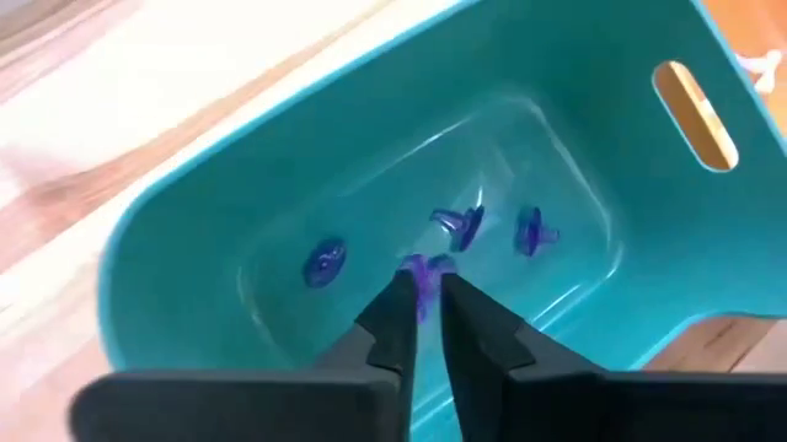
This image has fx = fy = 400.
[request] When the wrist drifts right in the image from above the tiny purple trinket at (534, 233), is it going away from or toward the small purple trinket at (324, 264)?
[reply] Away from.
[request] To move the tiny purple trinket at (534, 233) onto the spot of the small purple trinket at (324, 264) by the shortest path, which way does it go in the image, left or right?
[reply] Left.
